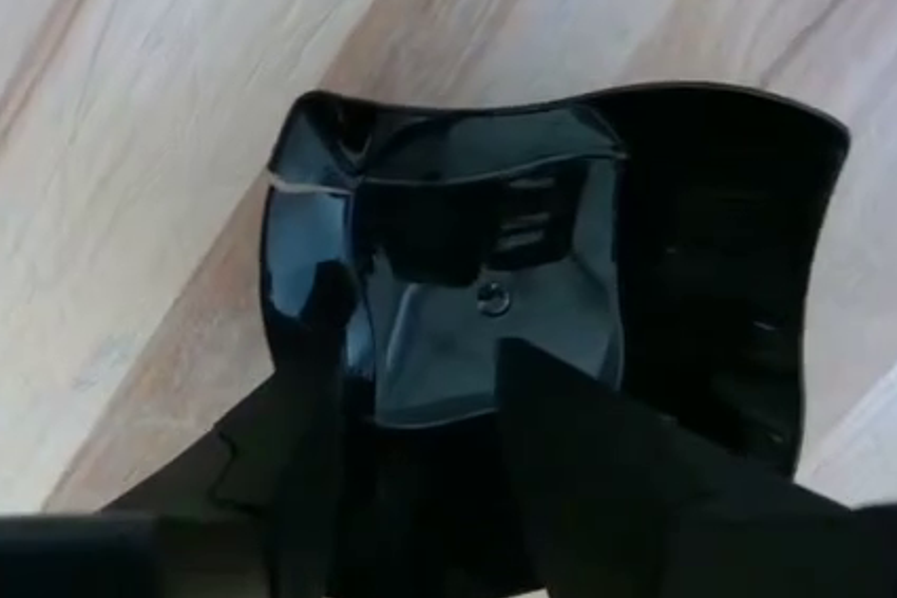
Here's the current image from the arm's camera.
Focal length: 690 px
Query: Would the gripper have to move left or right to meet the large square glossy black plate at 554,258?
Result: It's right for the large square glossy black plate at 554,258.
